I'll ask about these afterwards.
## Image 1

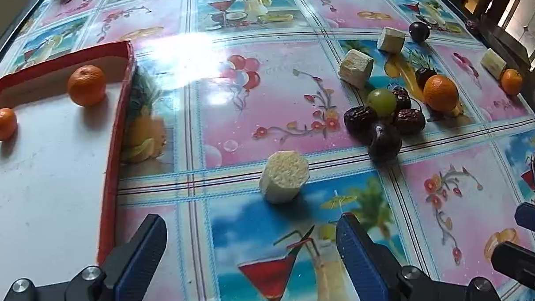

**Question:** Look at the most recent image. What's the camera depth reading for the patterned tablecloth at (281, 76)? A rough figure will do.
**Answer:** 0.24 m.

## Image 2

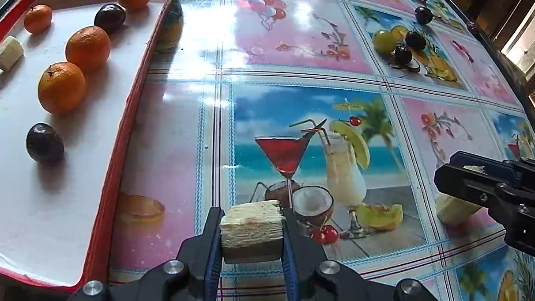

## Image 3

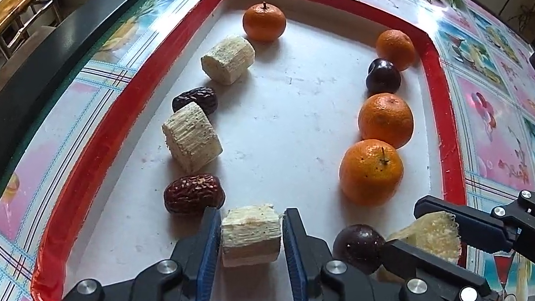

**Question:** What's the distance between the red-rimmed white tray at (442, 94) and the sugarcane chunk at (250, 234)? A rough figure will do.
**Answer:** 0.19 m.

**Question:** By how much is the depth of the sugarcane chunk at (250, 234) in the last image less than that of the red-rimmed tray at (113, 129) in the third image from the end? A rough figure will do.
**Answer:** 0.06 m.

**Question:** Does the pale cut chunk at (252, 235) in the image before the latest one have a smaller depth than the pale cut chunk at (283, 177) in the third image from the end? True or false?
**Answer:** True.

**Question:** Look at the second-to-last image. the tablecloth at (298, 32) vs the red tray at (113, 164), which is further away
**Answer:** The tablecloth.

